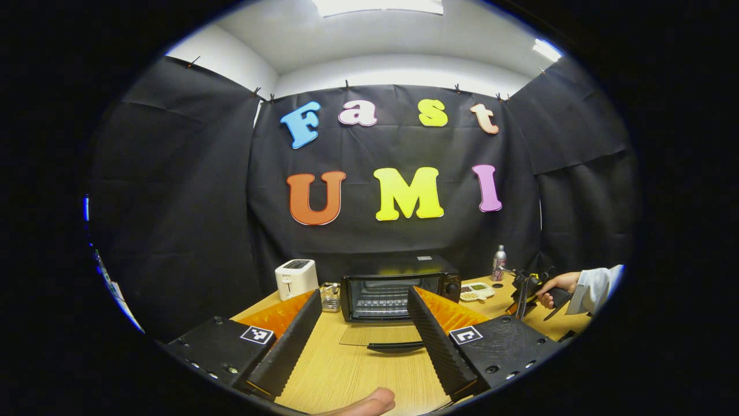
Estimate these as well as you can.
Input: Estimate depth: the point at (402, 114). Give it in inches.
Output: 38
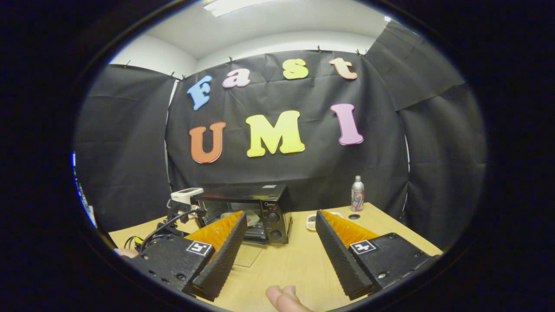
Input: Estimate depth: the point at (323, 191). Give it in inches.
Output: 31
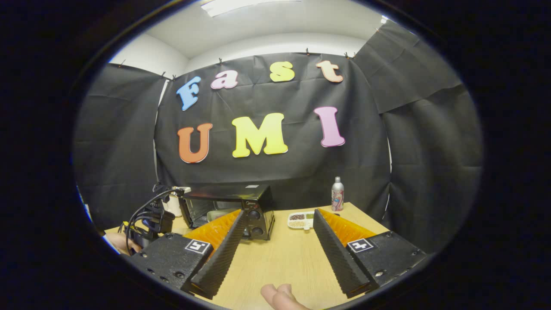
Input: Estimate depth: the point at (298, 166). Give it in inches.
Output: 33
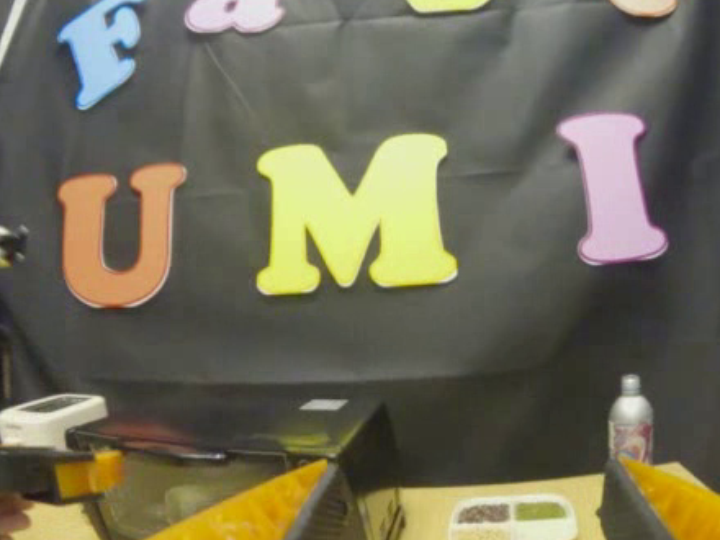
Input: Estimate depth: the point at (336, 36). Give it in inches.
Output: 39
